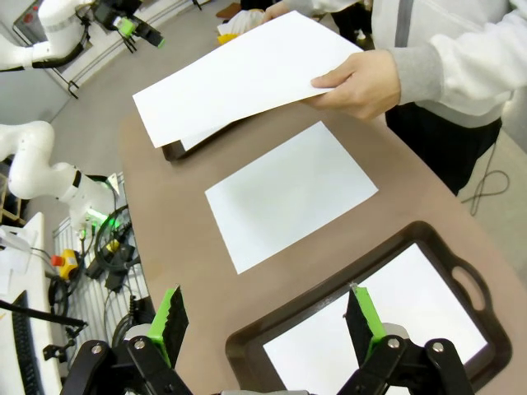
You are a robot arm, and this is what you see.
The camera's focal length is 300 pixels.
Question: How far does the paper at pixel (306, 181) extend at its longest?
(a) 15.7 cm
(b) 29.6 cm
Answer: (b)

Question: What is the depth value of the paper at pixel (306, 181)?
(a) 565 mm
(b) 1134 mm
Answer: (a)

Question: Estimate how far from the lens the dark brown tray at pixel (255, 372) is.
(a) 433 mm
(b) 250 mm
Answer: (a)

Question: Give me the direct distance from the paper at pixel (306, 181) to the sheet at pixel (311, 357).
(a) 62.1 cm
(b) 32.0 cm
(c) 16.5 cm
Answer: (b)

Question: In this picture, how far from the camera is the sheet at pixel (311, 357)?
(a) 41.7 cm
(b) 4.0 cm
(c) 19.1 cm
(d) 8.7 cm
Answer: (a)

